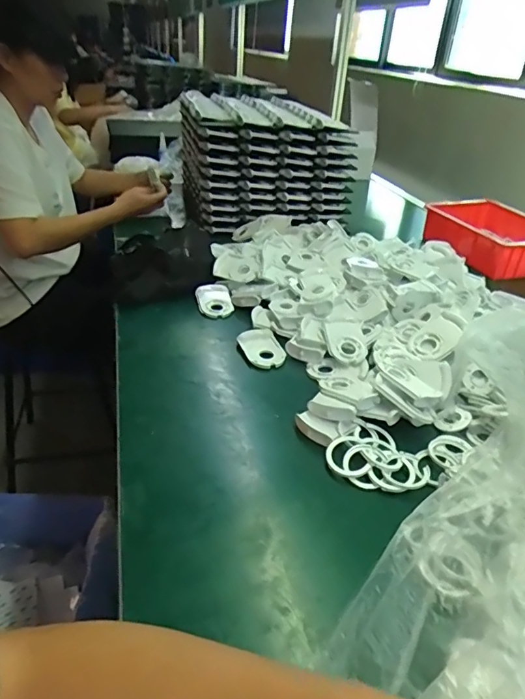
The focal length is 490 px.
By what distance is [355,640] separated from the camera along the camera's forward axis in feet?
1.18

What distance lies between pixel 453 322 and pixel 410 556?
1.295 ft

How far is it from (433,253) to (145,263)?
0.60 m

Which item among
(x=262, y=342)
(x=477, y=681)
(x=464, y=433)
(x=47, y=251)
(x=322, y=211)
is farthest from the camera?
(x=322, y=211)

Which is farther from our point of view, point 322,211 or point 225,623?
point 322,211

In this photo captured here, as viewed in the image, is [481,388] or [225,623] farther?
[481,388]

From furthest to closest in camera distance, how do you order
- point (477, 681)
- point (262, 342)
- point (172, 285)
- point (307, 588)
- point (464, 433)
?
1. point (172, 285)
2. point (262, 342)
3. point (464, 433)
4. point (307, 588)
5. point (477, 681)

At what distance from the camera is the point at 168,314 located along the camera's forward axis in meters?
0.82

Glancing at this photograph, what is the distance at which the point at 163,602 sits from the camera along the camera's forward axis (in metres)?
0.40

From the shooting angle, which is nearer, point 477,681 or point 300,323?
point 477,681

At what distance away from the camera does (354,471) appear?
1.746 feet

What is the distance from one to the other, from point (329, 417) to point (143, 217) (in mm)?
848

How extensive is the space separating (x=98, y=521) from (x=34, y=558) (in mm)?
227

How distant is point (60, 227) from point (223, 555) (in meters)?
0.90

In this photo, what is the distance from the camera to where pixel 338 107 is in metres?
2.28

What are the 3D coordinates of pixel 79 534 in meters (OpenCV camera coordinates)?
(-0.465, 0.468, 1.239)

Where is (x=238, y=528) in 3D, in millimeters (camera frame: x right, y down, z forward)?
(-24, 173, 472)

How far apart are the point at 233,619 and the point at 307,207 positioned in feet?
3.36

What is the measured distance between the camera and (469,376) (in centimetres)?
66.4

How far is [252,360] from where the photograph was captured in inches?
28.21

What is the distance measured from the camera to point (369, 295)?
2.722ft

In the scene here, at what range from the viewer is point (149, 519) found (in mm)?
464

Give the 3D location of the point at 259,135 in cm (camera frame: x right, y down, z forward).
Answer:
(-0.7, -48.8, 111.4)
